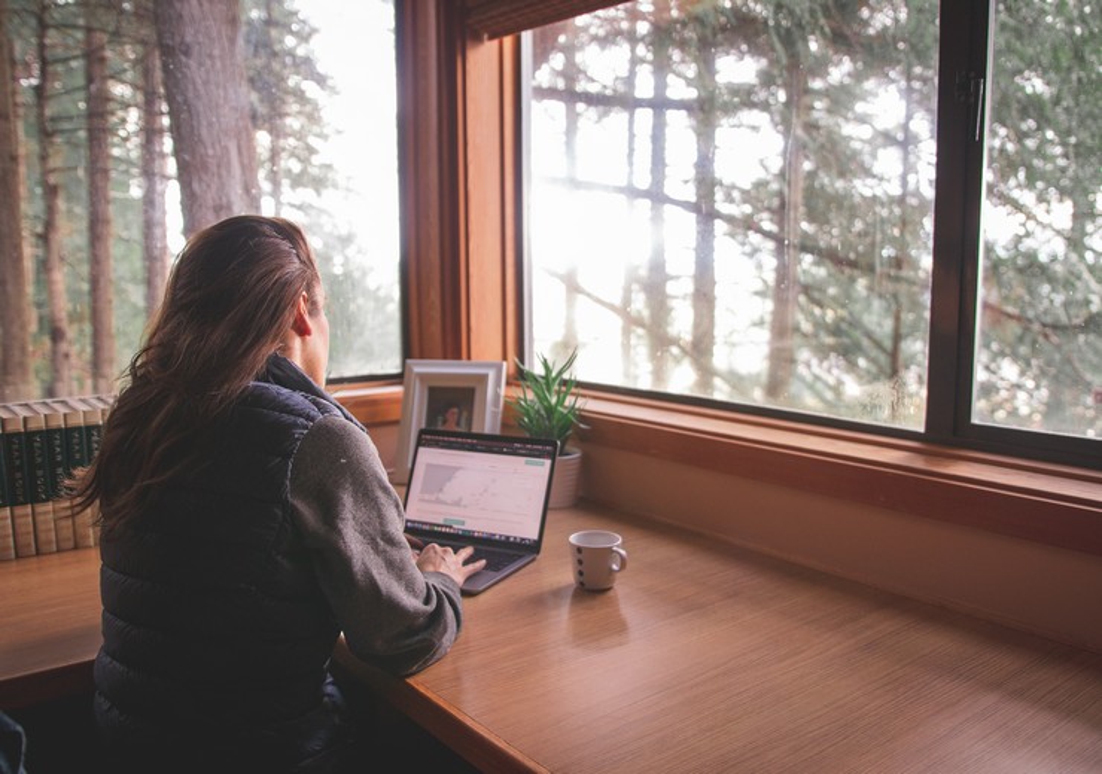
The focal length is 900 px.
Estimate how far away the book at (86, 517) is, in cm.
183.2
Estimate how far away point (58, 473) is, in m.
1.806
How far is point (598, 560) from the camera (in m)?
1.518
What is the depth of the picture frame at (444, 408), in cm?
224.8
